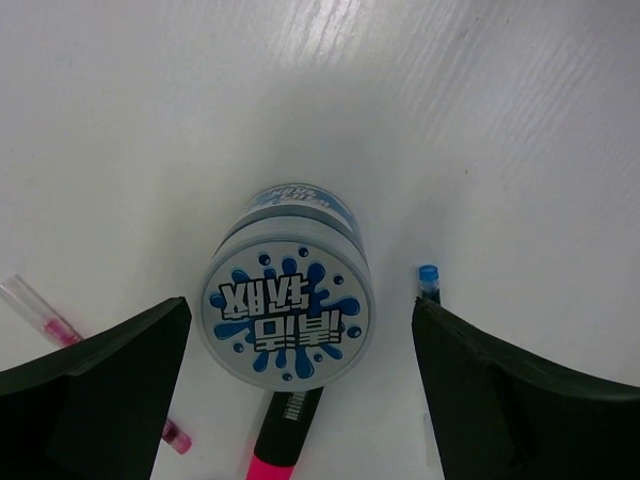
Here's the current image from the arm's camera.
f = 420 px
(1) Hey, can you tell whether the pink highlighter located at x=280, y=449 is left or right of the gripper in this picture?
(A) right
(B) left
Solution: (B) left
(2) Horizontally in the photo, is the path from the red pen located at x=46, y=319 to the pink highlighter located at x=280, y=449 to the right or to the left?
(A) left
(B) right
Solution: (B) right
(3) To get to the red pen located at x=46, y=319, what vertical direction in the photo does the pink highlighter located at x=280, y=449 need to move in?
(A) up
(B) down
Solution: (A) up
